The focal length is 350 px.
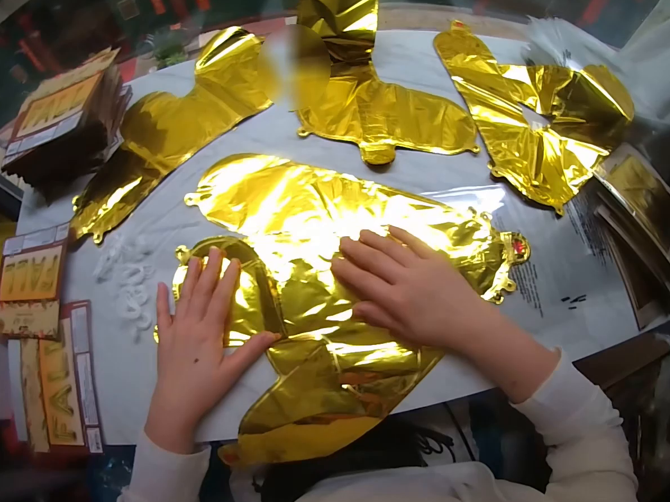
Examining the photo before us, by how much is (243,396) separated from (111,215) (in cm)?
30.8

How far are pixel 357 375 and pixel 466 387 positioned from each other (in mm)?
119

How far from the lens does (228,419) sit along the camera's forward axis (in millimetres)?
324

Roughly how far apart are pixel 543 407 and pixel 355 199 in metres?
0.32

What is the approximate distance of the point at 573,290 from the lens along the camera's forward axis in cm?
37.1

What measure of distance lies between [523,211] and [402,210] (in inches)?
6.63

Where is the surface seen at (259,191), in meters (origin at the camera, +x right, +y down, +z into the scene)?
(-0.093, -0.075, 0.418)

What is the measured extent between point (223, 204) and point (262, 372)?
8.17 inches

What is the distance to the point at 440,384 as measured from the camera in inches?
13.21

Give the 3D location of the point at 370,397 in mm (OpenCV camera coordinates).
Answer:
(37, 152, 337)

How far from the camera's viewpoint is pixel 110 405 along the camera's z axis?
32.8cm

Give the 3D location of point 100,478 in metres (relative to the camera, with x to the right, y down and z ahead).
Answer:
(-0.633, 0.562, 0.600)

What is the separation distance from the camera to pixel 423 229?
0.40 metres

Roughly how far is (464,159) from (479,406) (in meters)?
0.52

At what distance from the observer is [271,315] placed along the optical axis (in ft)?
1.18

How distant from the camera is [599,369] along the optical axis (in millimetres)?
485

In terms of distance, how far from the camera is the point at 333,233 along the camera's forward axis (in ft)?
1.31

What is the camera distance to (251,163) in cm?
43.2
